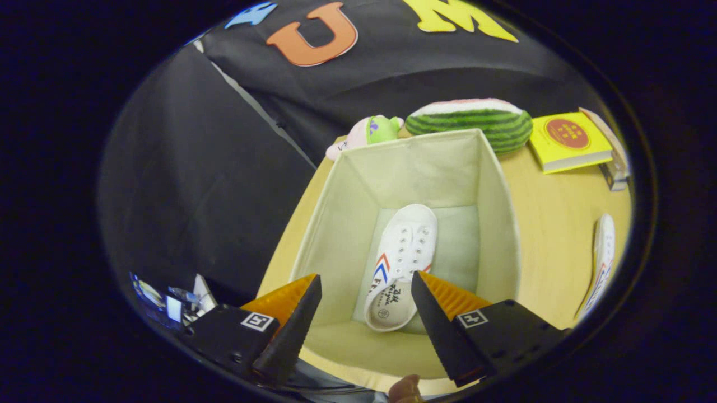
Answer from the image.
depth from camera for the open cream fabric storage box at [499, 224]
14.1 cm.
For this image, determine the depth of pixel [257, 235].
70.4 cm.
Pixel [355, 260] vs pixel [469, 151]: how much deeper into the scene is the first?
7.3 cm.
Which is closer: the watermelon-shaped plush at [476, 120], pixel [272, 152]?
The watermelon-shaped plush at [476, 120].
What's the distance from my viewpoint to pixel [429, 89]?
42.5 cm.
depth from camera for pixel [329, 204]
21.4 cm.
